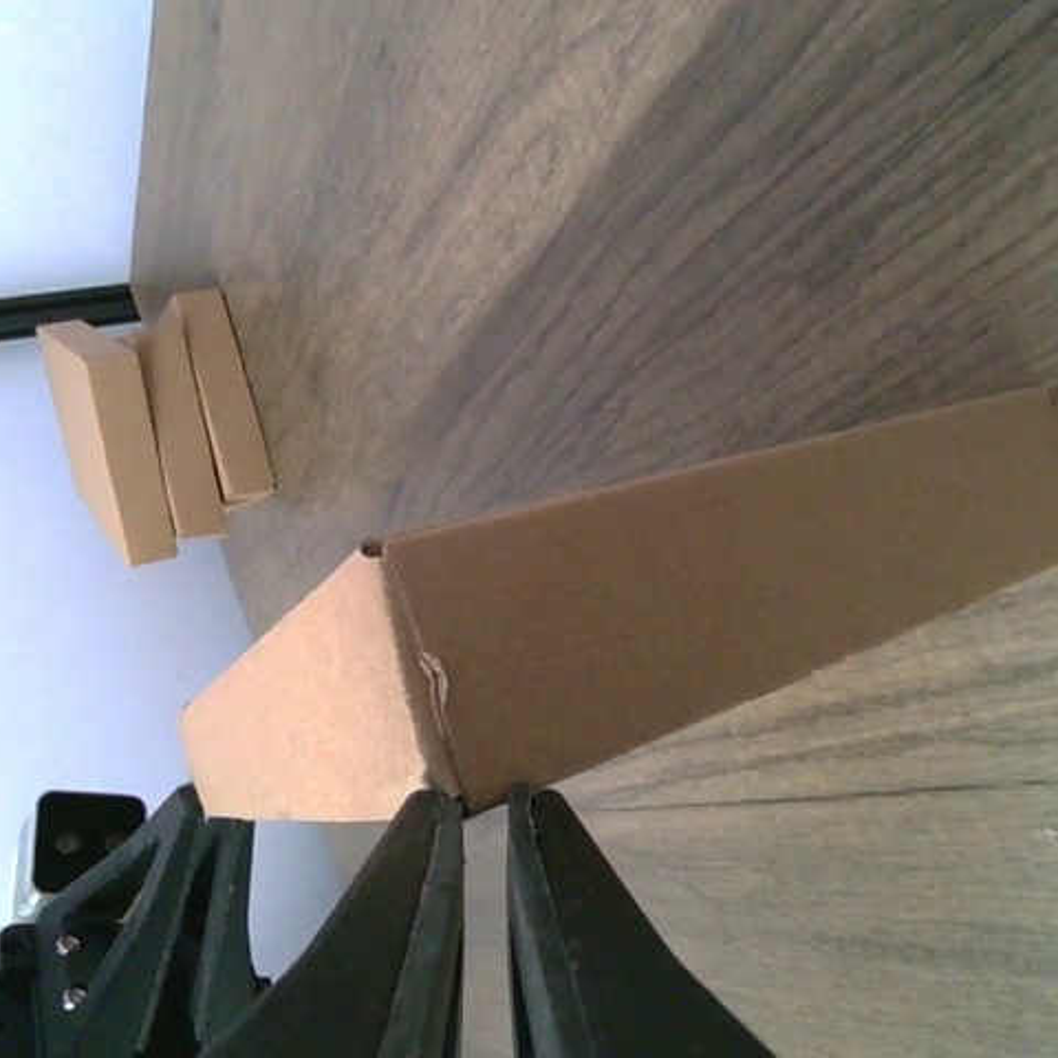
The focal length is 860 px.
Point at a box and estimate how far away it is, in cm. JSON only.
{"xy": [483, 655], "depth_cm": 9.5}
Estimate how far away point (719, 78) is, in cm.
19.4
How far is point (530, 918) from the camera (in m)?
0.07
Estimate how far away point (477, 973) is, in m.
0.47
